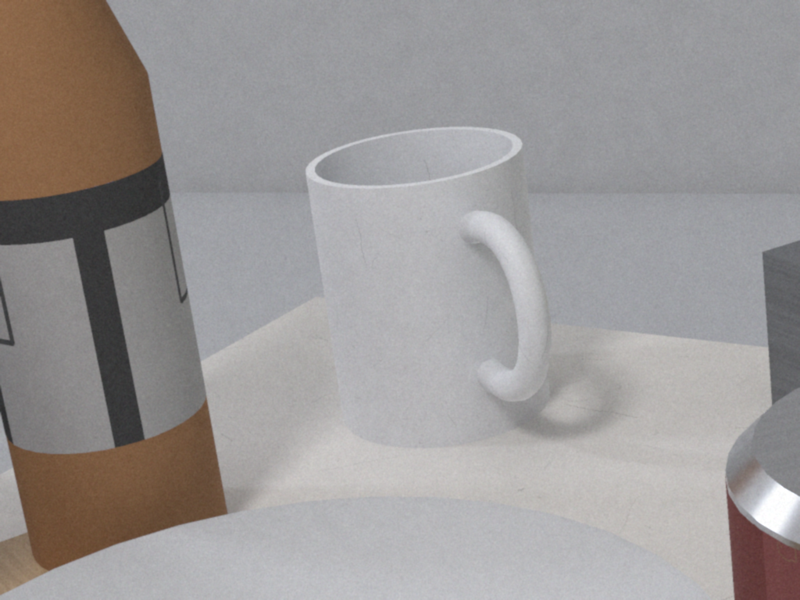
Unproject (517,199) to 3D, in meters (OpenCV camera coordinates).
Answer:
(0.037, -0.032, 0.551)

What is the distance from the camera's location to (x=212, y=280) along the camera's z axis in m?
3.302

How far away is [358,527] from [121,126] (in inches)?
5.01

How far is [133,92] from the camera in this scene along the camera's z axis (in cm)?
47.1

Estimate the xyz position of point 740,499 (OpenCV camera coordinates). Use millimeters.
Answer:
(47, 28, 239)

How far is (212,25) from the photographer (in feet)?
12.345

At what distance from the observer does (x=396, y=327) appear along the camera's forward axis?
1.794ft

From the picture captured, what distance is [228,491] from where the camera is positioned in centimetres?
54.7

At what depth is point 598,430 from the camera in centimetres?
55.5

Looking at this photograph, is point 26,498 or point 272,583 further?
point 26,498

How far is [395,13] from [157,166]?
313.1 centimetres

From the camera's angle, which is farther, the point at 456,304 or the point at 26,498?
the point at 456,304

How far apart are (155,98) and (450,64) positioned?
73.8cm

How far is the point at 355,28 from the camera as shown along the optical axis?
3617 millimetres

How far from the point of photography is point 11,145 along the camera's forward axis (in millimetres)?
458

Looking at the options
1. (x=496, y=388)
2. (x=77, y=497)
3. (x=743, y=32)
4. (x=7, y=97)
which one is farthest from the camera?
(x=743, y=32)

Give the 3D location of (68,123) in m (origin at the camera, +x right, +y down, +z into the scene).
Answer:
(-0.088, -0.047, 0.458)

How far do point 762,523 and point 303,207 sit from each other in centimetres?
348.9

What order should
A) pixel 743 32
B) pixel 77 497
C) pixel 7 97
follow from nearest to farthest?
pixel 7 97 < pixel 77 497 < pixel 743 32

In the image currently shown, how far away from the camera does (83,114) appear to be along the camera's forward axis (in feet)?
1.508

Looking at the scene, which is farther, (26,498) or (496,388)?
(496,388)

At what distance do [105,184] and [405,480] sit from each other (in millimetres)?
139

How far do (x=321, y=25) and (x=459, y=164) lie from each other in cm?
310.7
